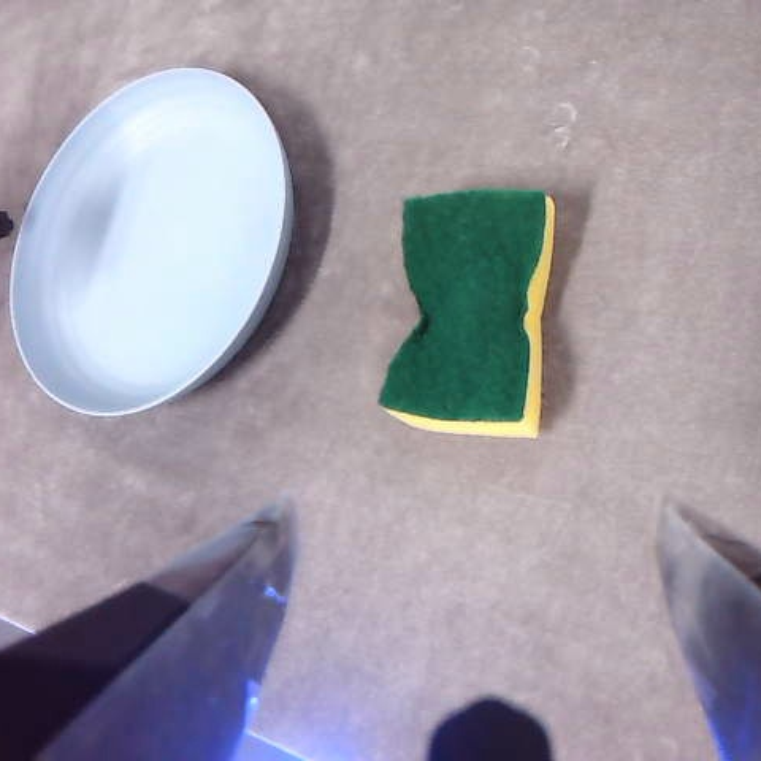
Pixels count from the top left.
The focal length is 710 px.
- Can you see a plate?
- yes
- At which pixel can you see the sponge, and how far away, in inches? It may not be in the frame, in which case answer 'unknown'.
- 470,311, 11.8 inches
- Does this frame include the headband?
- no
